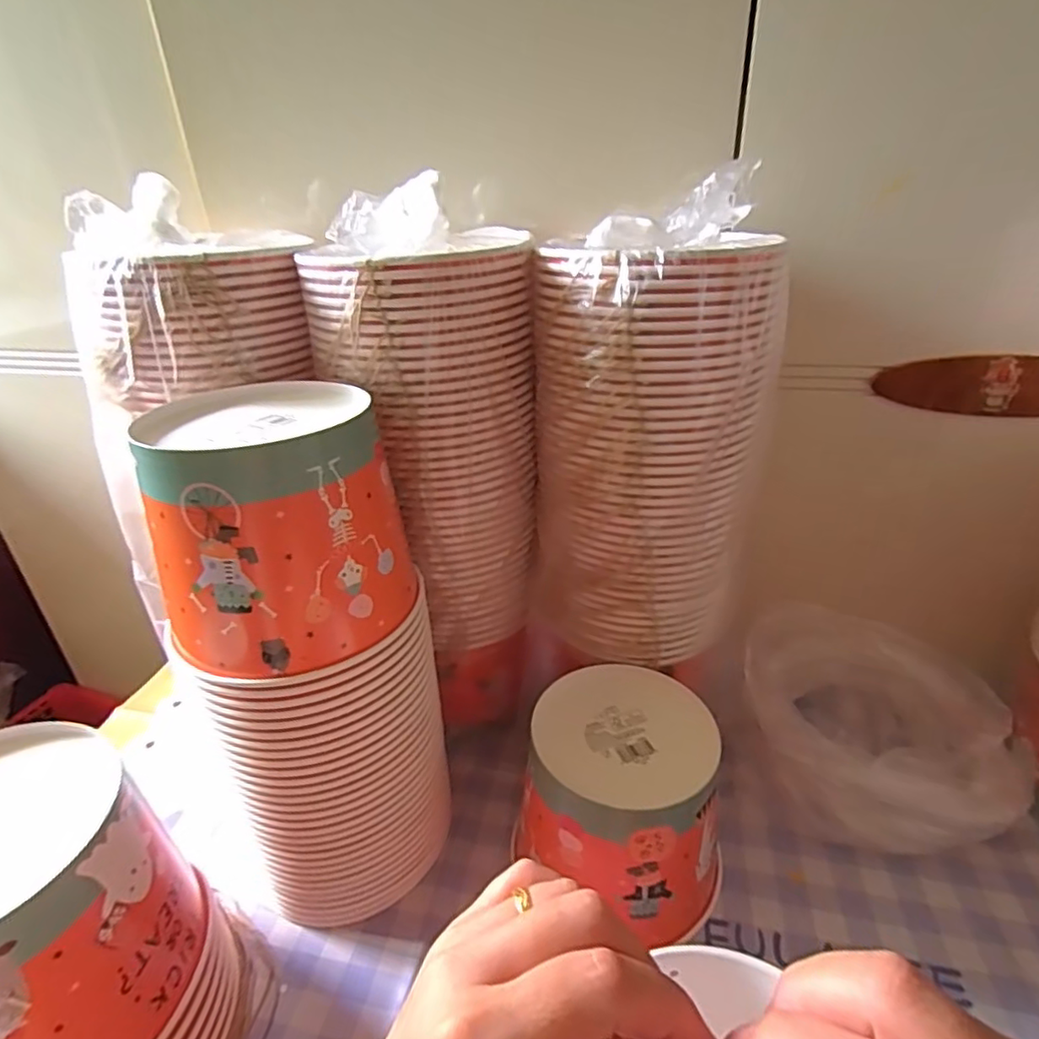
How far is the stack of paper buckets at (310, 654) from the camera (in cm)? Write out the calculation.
Edge pixels: (252, 384), (351, 924)
Physical size ≈ 37.8 cm
Apparent size = √((351 - 252)² + (924 - 384)²) = 549 px
Focal length ≈ 600 px
Distance from the camera = focal length × physical size / apparent size = 600 × 37.8 / 549 = 41.3 cm
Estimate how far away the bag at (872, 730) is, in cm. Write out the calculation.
Edge pixels: (761, 743), (1027, 744)
Physical size ≈ 22.1 cm
Apparent size = √((1027 - 761)² + (744 - 743)²) = 266 px
Distance from the camera = focal length × physical size / apparent size = 600 × 22.1 / 266 = 49.8 cm
